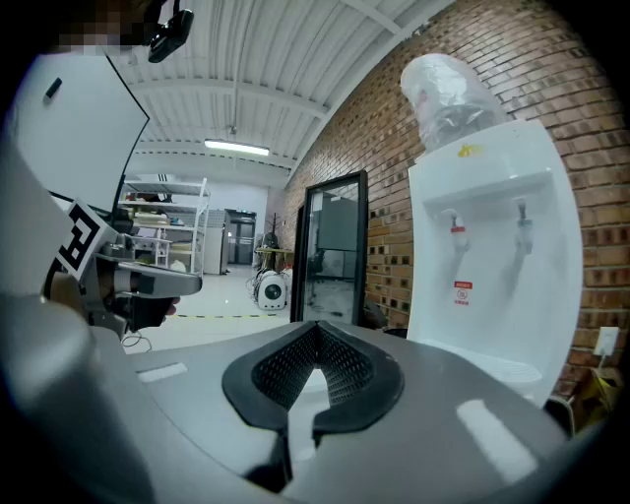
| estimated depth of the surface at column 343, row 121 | 1.35 m |
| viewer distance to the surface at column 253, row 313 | 1.42 m |
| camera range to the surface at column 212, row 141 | 2.06 m |
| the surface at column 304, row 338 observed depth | 0.09 m |
